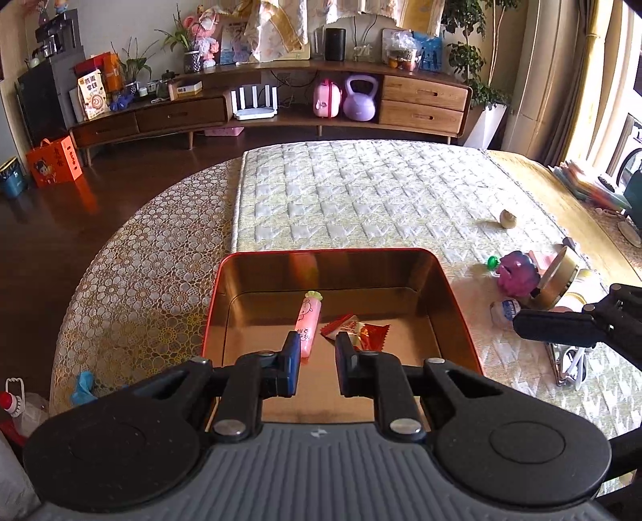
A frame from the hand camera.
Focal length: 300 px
<question>depth from camera for the spot at (501, 71)</question>
<answer>1.31 m</answer>
<question>depth from camera for the spot at (438, 225)</question>
<answer>0.38 m</answer>
<question>depth from camera for the spot at (326, 358)</question>
<answer>0.24 m</answer>
